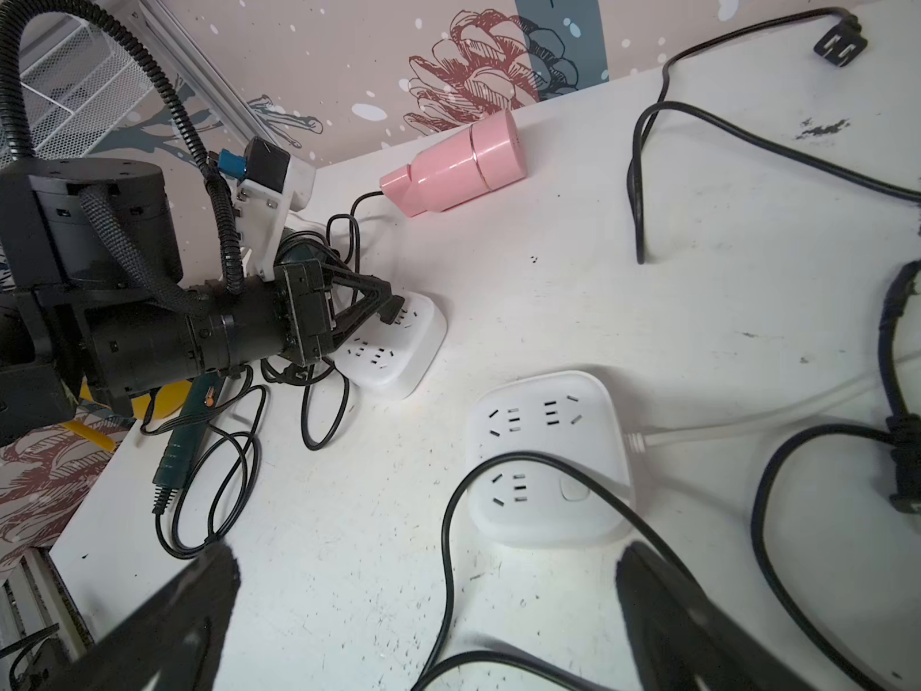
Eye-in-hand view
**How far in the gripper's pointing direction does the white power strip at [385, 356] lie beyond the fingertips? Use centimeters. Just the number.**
24.7

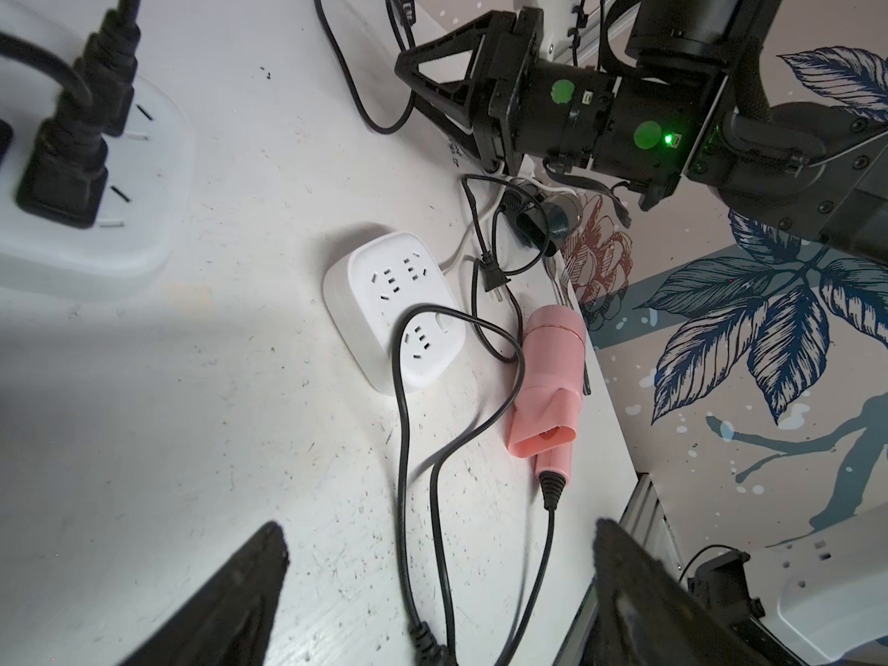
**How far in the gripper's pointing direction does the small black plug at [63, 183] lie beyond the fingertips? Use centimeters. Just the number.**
6.5

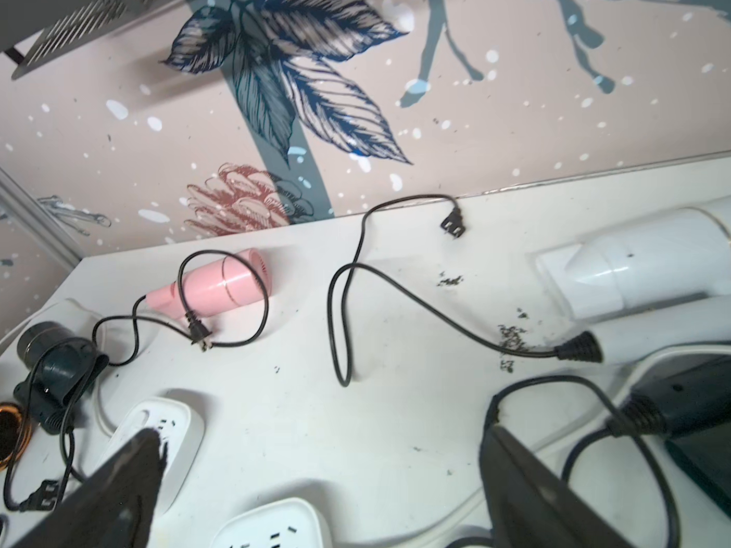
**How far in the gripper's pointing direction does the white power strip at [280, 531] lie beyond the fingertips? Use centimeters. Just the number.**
8.5

